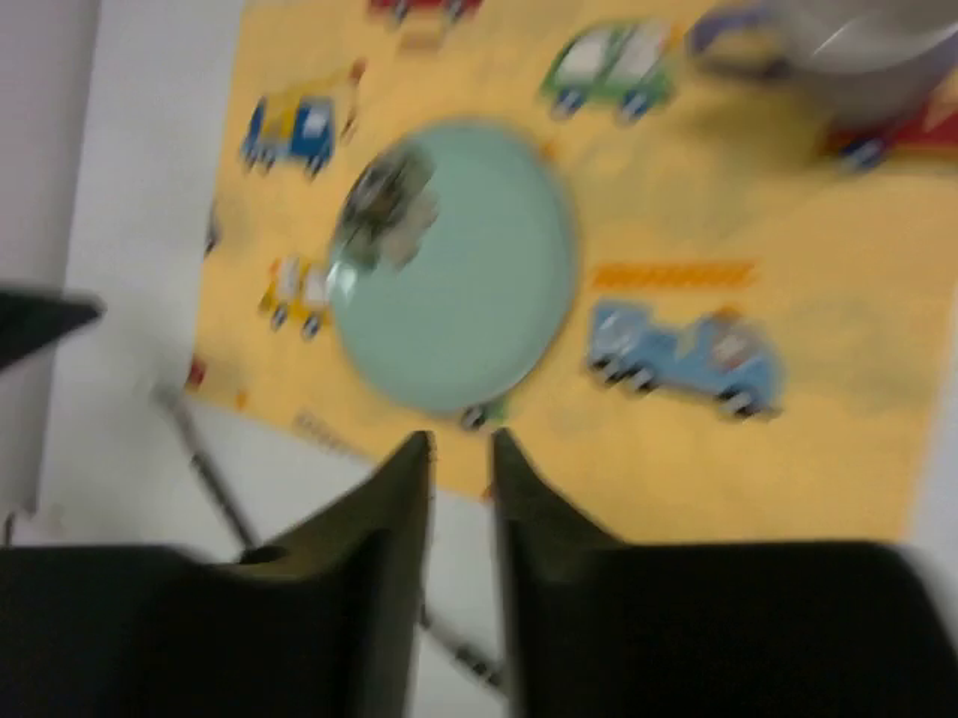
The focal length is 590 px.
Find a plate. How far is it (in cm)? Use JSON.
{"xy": [446, 317], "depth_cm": 40.7}
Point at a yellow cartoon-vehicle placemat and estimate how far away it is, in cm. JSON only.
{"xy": [734, 382], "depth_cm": 32.4}
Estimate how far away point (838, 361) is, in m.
0.30
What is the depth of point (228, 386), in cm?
52.7
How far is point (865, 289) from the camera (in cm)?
29.4
